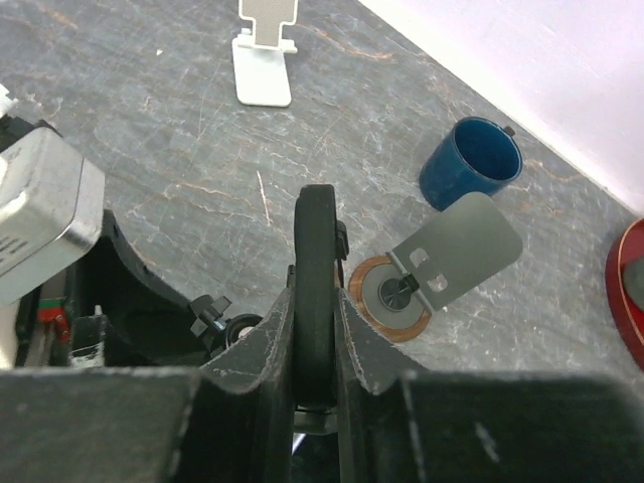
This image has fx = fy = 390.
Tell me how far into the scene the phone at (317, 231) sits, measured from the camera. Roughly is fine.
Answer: I'd say 14 cm.
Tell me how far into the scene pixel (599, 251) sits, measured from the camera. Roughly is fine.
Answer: I'd say 53 cm.
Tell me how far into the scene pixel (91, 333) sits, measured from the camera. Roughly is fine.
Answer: I'd say 14 cm.
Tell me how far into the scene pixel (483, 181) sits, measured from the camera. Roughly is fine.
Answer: I'd say 41 cm.
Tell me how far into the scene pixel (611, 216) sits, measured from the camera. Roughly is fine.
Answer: I'd say 57 cm.
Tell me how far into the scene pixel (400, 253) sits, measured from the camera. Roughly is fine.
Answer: I'd say 36 cm.
